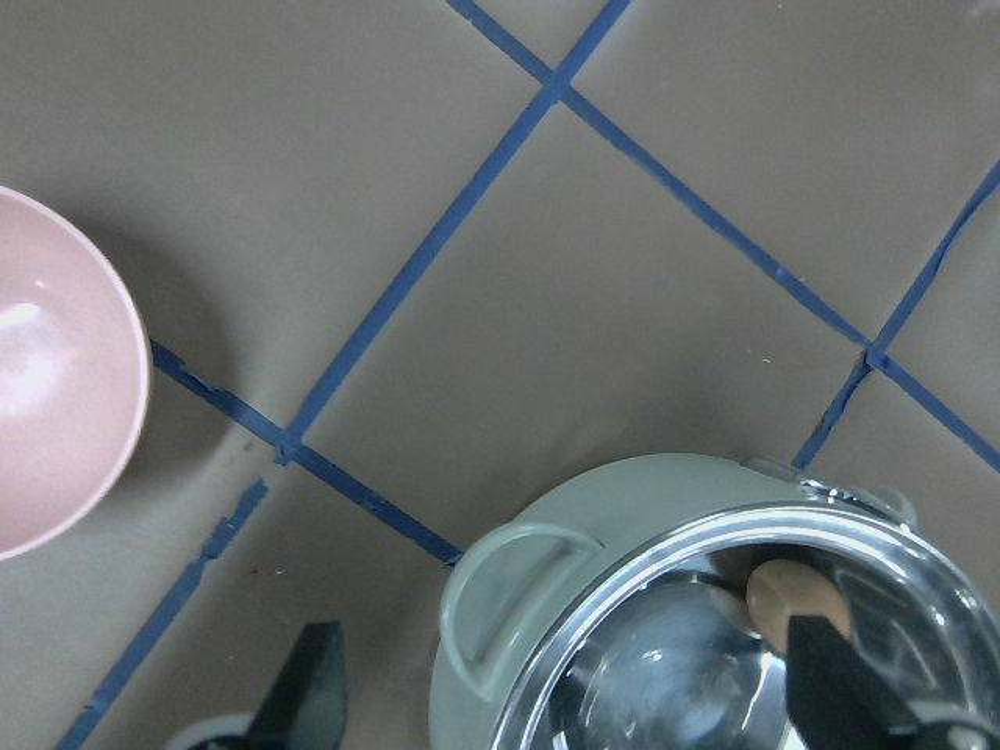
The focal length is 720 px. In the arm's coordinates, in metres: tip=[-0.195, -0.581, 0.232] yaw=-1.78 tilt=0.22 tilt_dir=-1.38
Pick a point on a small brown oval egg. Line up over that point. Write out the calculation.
Small brown oval egg: at (783, 586)
Going straight down, the gripper lands at: (440, 475)
Gap right in the image ~ 0.168 m
Gap up in the image ~ -0.055 m
Image right, in the arm's axes = (cos(yaw), sin(yaw)) = (cos(-1.78), sin(-1.78)) = (-0.208, -0.978)
Image up, in the arm's axes = (-sin(yaw), cos(yaw)) = (0.978, -0.208)
Move = gap right * image right + gap up * image up = 0.168 * (-0.208, -0.978) + (-0.055) * (0.978, -0.208) = (-0.089, -0.153) m
Target = tip + move = (-0.195, -0.581) + (-0.089, -0.153) = (-0.284, -0.734) m
Length of the move = sqrt((-0.089)**2 + (-0.153)**2) = 0.177 m
Lined up to begin with (within 0.02 m)? 0.177 >= 0.02, so no
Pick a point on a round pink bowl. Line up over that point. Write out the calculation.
Round pink bowl: at (74, 344)
Going straight down, the gripper lands at: (440, 475)
Gap right in the image ~ -0.177 m
Gap up in the image ~ 0.073 m
Image right, in the arm's axes = (cos(yaw), sin(yaw)) = (cos(-1.78), sin(-1.78)) = (-0.208, -0.978)
Image up, in the arm's axes = (-sin(yaw), cos(yaw)) = (0.978, -0.208)
Move = gap right * image right + gap up * image up = -0.177 * (-0.208, -0.978) + 0.073 * (0.978, -0.208) = (0.108, 0.158) m
Target = tip + move = (-0.195, -0.581) + (0.108, 0.158) = (-0.087, -0.423) m
Length of the move = sqrt(0.108**2 + 0.158**2) = 0.191 m
Lined up to begin with (within 0.02 m)? 0.191 >= 0.02, so no
